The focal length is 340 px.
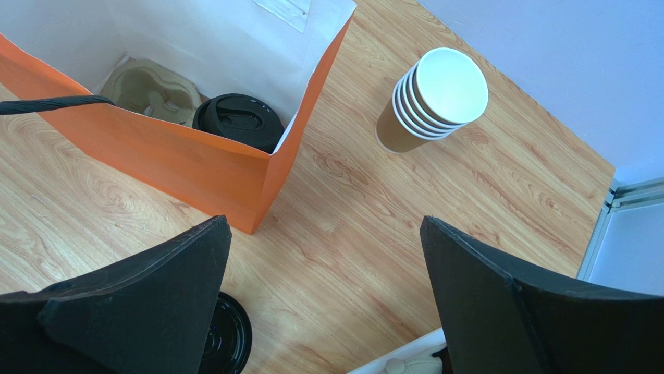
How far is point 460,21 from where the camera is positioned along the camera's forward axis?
55.6cm

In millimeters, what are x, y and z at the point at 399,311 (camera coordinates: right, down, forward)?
(86, 158, 429)

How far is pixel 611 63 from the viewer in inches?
18.68

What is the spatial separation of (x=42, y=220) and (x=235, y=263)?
20.8 cm

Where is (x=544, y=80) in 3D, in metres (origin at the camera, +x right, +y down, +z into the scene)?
(0.349, -0.174, 0.549)

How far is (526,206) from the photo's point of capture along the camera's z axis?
1.718 feet

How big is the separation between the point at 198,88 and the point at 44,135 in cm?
18.6

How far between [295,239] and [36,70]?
307 mm

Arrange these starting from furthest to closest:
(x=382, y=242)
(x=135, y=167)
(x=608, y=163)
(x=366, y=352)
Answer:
(x=608, y=163) > (x=382, y=242) > (x=366, y=352) > (x=135, y=167)

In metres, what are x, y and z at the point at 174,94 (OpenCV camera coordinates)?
(-0.176, -0.103, 0.371)

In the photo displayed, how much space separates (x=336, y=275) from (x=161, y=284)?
0.345 meters

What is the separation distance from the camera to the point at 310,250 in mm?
418

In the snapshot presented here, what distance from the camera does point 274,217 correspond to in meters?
0.416

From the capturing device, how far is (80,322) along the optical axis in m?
0.060

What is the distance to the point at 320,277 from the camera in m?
0.413

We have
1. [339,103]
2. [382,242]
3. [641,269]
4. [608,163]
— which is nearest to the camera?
[382,242]

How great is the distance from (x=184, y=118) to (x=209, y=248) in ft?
1.067

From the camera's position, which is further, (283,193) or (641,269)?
(641,269)

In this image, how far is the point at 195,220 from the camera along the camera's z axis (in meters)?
0.391

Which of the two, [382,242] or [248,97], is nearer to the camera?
[248,97]

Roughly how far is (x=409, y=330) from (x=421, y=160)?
233mm

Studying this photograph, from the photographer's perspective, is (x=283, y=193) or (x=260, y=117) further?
(x=283, y=193)

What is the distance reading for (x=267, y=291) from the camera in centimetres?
39.3
